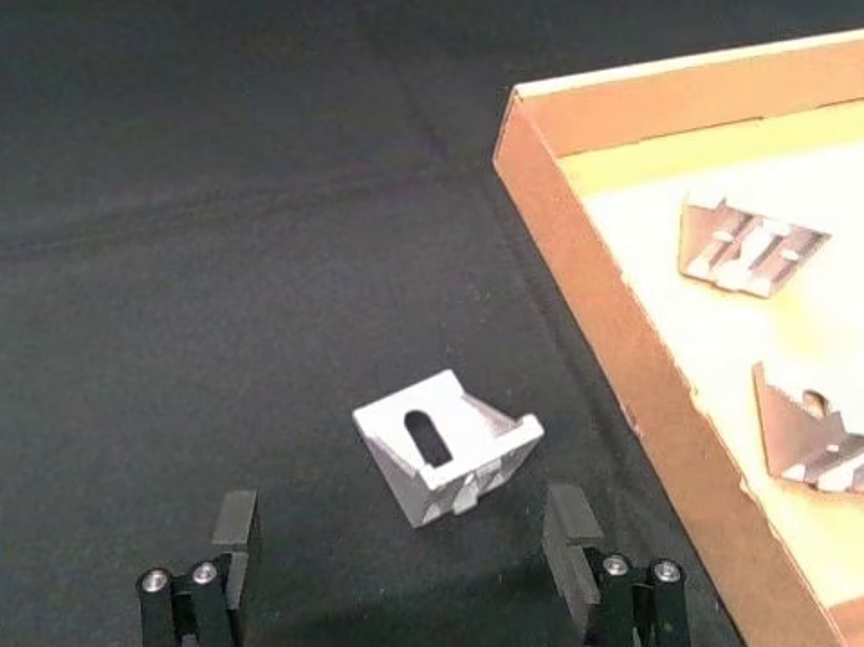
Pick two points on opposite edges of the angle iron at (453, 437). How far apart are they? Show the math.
Actual span ≈ 3.9 cm
Edge pixels: (383, 473), (504, 412)
Span in the image = √((504 - 383)² + (473 - 412)²) = 136 px
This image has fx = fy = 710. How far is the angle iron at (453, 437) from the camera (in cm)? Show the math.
Depth = focal length · actual span / span in the image = 710 · 3.9 / 136 = 20.4 cm
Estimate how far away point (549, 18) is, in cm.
34.9
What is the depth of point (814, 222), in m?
0.23
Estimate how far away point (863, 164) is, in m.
0.30
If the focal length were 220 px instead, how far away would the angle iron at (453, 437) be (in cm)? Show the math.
Depth = focal length · actual span / span in the image = 220 · 3.9 / 136 = 6.3 cm
